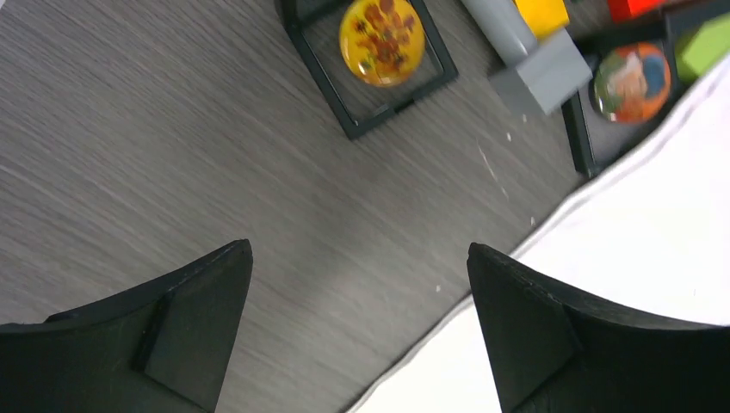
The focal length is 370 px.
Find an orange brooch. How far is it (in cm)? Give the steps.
Location: (633, 83)
Edge pixels: (593, 87), (671, 79)
Span in the image = √((671 − 593)² + (87 − 79)²) = 78 px
Physical span ≈ 4.5 cm
Depth = focal length × physical span / span in the image = 370 × 4.5 / 78 = 21.3 cm
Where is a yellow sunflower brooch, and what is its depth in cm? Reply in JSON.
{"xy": [381, 41], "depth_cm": 18.6}
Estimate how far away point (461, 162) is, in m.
0.22
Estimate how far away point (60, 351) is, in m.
0.06
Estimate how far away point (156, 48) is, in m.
0.19
